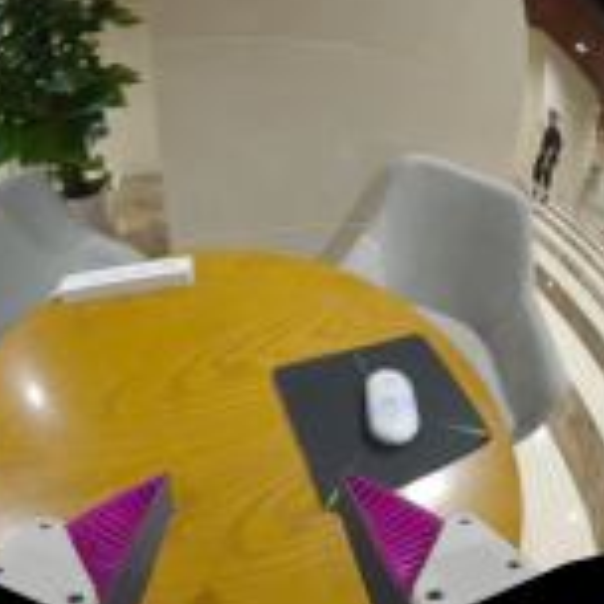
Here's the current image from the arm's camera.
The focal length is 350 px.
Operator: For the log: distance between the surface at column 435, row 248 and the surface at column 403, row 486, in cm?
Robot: 85.1 centimeters
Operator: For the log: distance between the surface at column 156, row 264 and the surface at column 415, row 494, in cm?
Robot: 50.6 centimeters
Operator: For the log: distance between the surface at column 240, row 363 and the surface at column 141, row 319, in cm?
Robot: 17.5 centimeters
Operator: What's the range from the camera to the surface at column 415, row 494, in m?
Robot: 0.324 meters
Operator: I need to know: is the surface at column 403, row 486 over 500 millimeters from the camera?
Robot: no
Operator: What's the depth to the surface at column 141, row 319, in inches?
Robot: 18.9 inches
